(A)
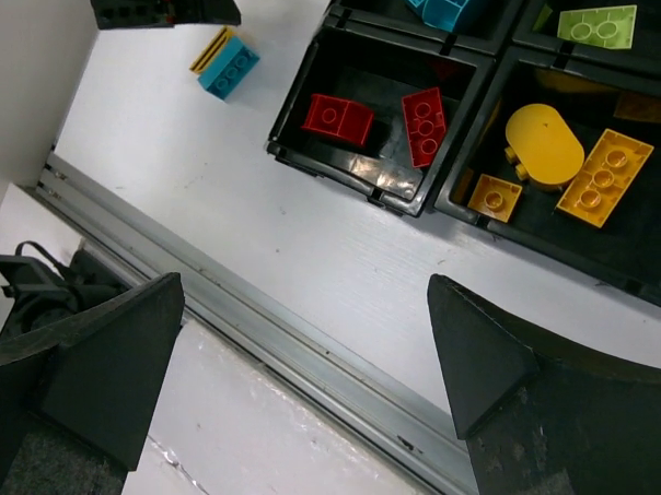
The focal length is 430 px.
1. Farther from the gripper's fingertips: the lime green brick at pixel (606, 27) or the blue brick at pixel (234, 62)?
blue brick
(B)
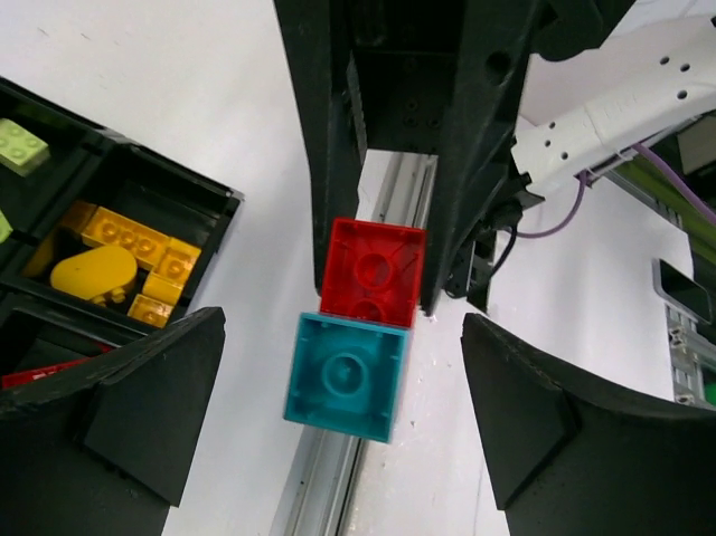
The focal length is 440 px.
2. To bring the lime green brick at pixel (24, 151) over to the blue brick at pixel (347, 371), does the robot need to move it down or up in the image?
down
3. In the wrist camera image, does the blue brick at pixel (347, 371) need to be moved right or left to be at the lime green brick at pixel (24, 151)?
left
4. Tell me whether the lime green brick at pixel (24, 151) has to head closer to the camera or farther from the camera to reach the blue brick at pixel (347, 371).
closer
